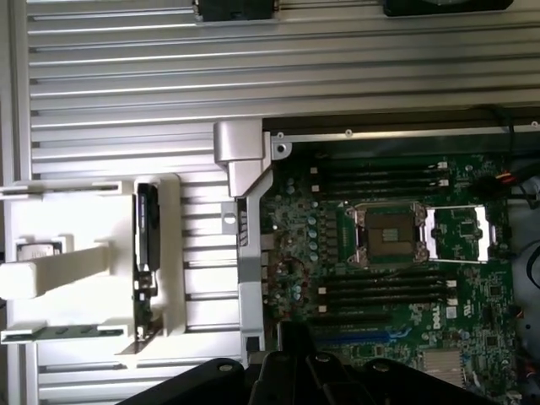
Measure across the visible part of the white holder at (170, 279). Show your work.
True size ~ 17.7 cm
Opposite edges: (87, 179), (94, 324)
Size in pixels = sqrt((94 - 87)**2 + (324 - 179)**2) = 145 px
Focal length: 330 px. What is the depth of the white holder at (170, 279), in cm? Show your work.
Distance from the camera = focal length * true size / size in pixels = 330 * 17.7 / 145 = 40.3 cm
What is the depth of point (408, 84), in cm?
41.7
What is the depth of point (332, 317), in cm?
38.5
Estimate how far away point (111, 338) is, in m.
0.406
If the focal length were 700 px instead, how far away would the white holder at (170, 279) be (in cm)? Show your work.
Distance from the camera = focal length * true size / size in pixels = 700 * 17.7 / 145 = 85.4 cm
